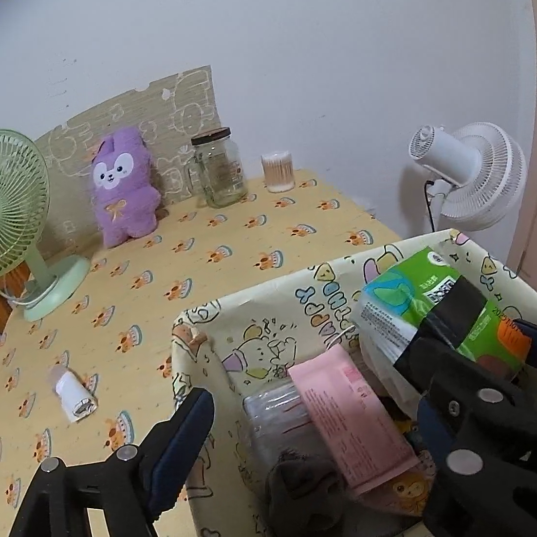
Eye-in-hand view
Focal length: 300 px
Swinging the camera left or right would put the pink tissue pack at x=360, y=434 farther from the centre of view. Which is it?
Left
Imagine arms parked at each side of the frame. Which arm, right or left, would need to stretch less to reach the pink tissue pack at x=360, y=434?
Right
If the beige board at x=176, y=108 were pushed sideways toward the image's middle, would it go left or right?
Right
